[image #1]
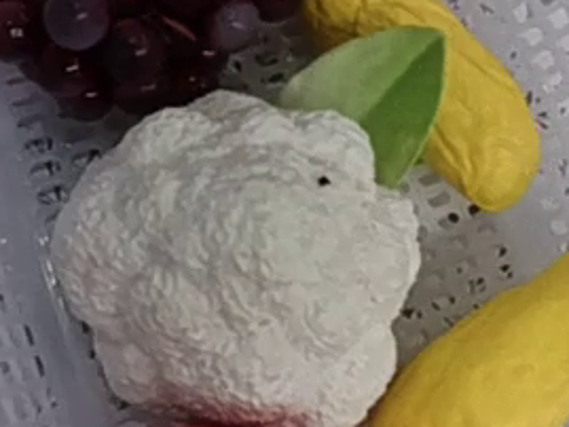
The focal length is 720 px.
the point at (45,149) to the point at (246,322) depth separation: 0.068 m
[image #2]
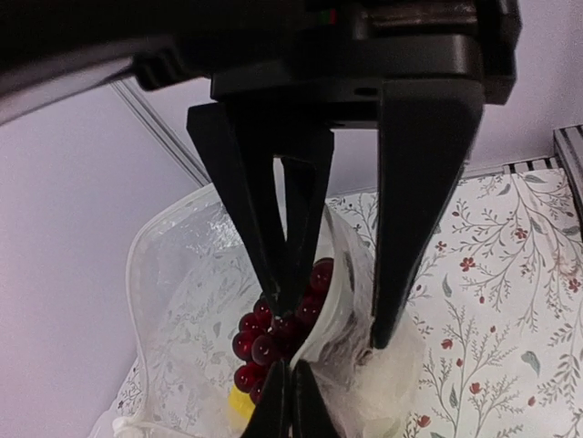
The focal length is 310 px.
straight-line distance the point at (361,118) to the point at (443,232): 0.310 m
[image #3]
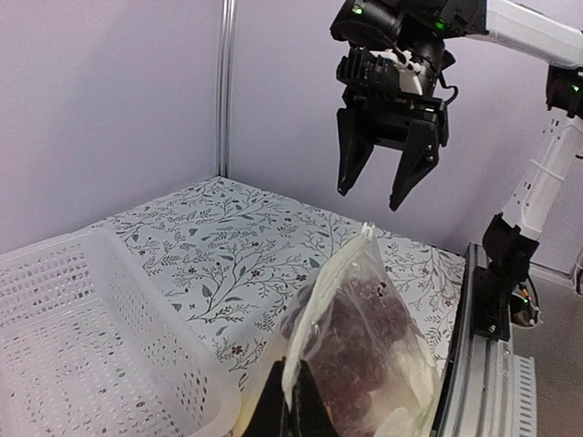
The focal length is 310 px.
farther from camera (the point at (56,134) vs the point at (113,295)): the point at (56,134)
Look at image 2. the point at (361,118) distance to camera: 0.111 m
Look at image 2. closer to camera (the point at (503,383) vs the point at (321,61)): the point at (321,61)
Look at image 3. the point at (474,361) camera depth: 0.340 m
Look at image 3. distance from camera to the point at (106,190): 0.624 m
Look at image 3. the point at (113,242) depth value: 0.360 m
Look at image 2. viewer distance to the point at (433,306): 0.305 m
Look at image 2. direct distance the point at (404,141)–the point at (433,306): 0.302 m
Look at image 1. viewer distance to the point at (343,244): 0.196 m
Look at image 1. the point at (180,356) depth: 0.188 m
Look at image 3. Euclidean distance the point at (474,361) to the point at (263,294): 0.325 m
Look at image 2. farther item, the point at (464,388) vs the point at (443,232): the point at (443,232)
